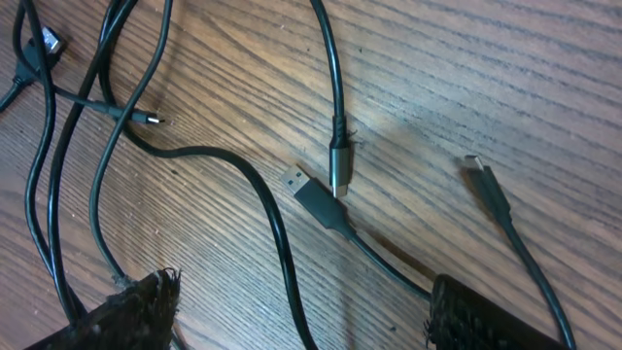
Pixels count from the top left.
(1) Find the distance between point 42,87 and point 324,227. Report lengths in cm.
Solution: 21.9 cm
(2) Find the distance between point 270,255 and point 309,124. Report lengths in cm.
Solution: 7.8 cm
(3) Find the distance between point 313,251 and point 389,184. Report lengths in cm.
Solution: 5.6 cm
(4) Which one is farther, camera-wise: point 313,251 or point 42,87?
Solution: Point 42,87
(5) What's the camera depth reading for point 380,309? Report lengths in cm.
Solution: 16.8 cm
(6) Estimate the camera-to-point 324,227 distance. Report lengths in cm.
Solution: 17.4 cm
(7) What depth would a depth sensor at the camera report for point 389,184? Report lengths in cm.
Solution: 16.4 cm
